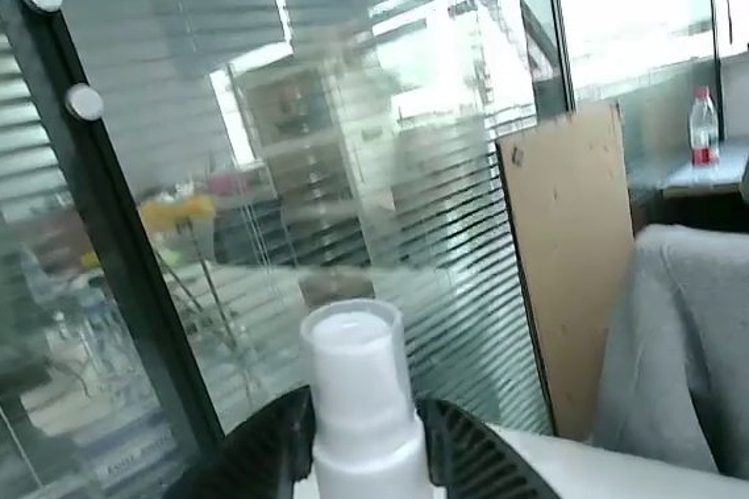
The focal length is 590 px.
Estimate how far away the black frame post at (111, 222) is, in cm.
56.7
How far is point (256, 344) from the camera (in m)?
0.73
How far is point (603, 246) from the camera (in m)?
1.19
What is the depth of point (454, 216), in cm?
95.2
